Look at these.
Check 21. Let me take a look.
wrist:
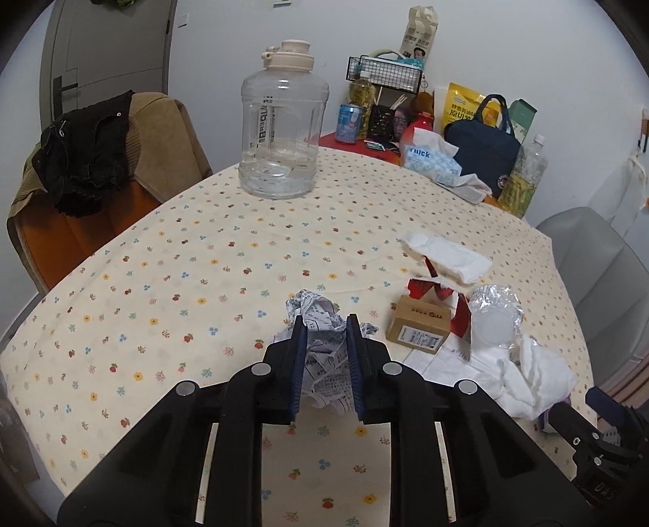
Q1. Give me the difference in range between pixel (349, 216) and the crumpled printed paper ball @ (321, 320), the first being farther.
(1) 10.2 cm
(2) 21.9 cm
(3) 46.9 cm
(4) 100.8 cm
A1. 2

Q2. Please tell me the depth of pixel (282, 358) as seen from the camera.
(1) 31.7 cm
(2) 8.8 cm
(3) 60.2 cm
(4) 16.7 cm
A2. 2

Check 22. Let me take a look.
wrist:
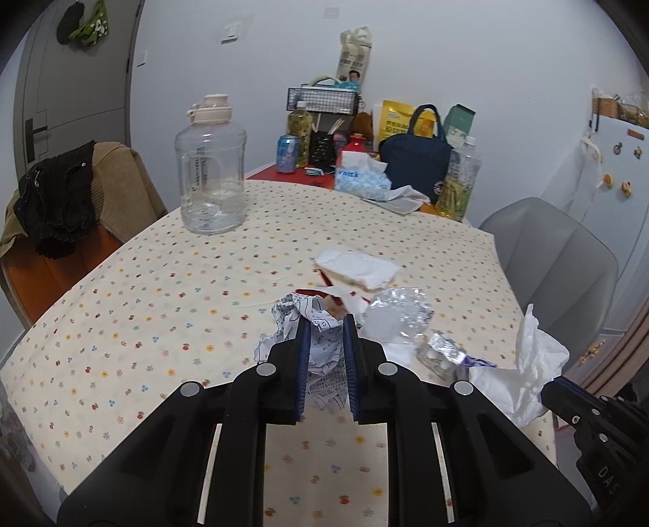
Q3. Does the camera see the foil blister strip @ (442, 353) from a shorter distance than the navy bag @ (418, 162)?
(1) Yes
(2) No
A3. 1

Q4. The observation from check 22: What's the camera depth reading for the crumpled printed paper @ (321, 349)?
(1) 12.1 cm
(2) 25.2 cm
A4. 1

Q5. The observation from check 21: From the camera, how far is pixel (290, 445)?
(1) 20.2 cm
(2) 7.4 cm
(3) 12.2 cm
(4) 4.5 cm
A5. 3

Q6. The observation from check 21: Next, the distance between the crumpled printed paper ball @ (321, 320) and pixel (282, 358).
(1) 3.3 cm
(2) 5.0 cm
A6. 1

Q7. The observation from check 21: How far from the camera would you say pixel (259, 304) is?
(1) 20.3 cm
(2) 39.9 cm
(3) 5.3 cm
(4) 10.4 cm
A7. 1

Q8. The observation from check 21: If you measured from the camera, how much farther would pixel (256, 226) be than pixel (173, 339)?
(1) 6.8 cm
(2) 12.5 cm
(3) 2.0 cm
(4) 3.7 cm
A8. 2

